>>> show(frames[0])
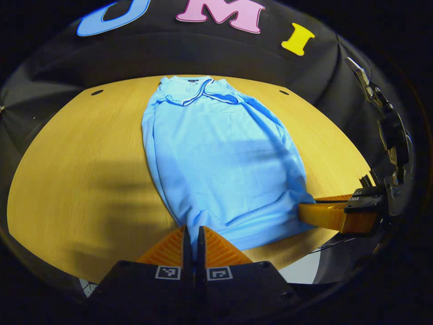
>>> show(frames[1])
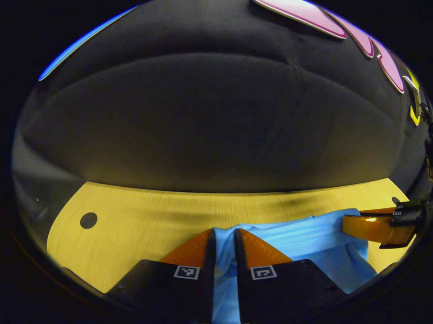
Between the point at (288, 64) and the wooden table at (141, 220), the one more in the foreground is the point at (288, 64).
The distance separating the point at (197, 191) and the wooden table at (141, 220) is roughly 12.7 centimetres.
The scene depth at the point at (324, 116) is 12.7 centimetres.
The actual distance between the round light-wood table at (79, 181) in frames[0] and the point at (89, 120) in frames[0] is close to 20.4 centimetres.
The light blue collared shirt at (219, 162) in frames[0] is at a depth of 20.9 centimetres.
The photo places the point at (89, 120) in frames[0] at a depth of 23.4 centimetres.
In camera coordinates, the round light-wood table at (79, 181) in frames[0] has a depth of 14.0 centimetres.
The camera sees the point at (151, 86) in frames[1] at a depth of 11.2 centimetres.
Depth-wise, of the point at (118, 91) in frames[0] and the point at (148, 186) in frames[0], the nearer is the point at (148, 186) in frames[0].
